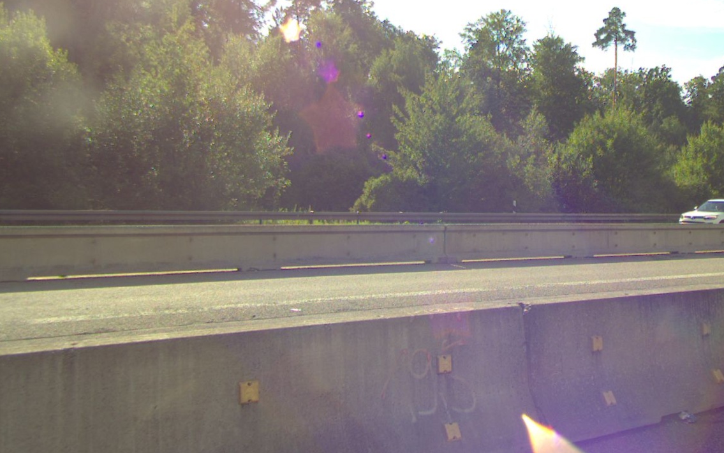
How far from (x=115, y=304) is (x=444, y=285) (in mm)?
4349

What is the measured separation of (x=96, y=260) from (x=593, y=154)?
32300mm

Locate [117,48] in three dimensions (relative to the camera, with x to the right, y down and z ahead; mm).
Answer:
(-15742, -11098, 41614)

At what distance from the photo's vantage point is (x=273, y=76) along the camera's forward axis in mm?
45539

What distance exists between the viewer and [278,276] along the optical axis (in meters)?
10.0

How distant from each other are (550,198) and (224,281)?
90.5 ft

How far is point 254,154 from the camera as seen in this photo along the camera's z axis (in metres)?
25.9

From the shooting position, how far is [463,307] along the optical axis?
7.49 metres

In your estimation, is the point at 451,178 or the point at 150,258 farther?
the point at 451,178

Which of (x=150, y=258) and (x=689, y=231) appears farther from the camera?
(x=689, y=231)

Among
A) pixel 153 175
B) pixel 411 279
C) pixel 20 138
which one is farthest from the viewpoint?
pixel 153 175

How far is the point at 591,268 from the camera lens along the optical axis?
1154 centimetres

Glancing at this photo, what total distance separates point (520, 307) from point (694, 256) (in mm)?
8795

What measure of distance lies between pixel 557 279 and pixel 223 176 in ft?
59.0

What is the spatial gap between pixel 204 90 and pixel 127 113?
302 cm

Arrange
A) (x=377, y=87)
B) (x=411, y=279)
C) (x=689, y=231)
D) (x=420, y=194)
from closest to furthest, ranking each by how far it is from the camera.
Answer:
(x=411, y=279), (x=689, y=231), (x=420, y=194), (x=377, y=87)

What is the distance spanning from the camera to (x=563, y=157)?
3495 centimetres

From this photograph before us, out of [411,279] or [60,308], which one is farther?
[411,279]

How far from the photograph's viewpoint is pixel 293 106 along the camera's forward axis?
45.3 m

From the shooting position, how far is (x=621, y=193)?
36750 millimetres

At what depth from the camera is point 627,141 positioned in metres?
36.4

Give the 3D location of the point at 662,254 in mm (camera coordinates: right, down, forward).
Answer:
(7201, 659, 14572)

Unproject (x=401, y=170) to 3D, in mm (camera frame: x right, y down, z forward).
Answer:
(1957, -2655, 30590)
